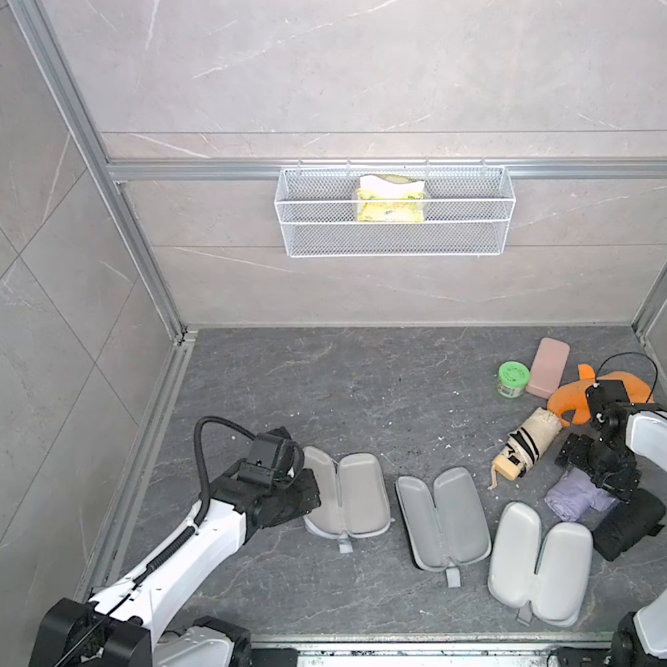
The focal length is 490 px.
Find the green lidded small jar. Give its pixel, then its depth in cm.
(513, 376), 107.2 cm
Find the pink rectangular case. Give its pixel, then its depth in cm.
(550, 359), 113.1 cm
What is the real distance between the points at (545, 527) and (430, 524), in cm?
21.3
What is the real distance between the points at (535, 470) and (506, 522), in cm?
13.4
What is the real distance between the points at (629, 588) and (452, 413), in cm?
45.5
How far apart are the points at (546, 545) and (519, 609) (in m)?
0.124
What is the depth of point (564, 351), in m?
1.151
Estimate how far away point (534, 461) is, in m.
0.961
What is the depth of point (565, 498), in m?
0.909
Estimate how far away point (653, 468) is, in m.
0.982
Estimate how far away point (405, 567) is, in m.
0.859
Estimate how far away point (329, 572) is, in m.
0.858
